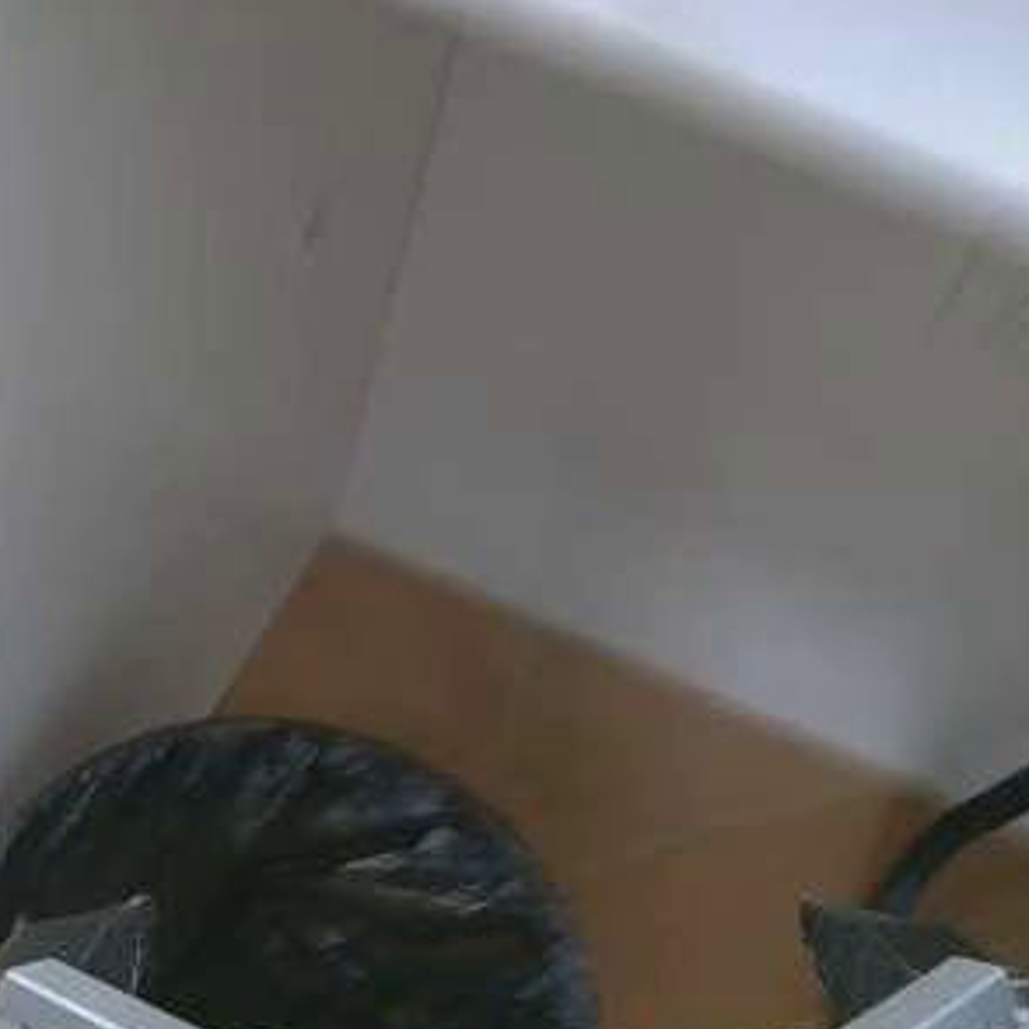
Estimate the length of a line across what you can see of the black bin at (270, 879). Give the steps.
Physical size ≈ 23.2 cm
Edge pixels: (15, 829), (571, 938)
Size in the image = √((571 - 15)² + (938 - 829)²) = 567 px
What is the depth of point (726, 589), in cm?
102.2
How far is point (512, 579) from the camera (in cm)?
109.1
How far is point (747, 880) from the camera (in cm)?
98.9
